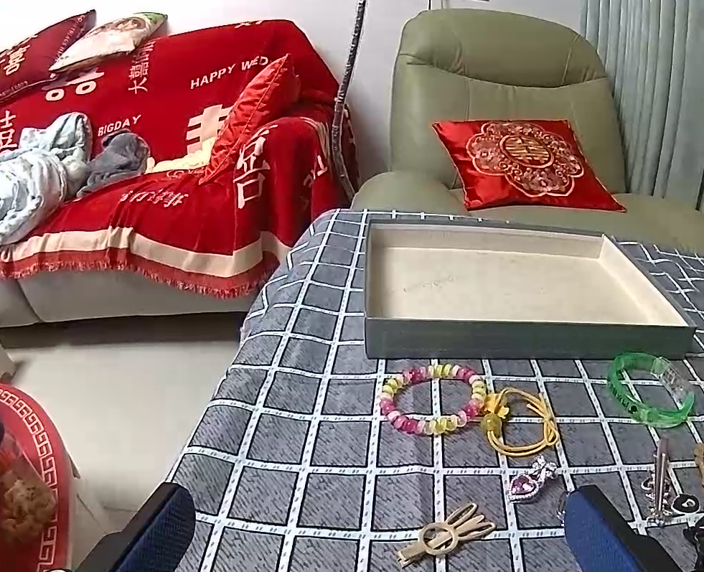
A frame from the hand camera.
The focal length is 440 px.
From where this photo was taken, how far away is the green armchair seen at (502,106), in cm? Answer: 125.0 cm
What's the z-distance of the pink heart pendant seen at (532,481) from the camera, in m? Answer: 0.214 m
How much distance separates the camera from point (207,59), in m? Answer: 1.448 m
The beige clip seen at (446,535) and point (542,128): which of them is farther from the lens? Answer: point (542,128)
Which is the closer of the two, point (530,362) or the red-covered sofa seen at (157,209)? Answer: point (530,362)
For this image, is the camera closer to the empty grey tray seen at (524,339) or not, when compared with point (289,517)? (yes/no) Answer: no
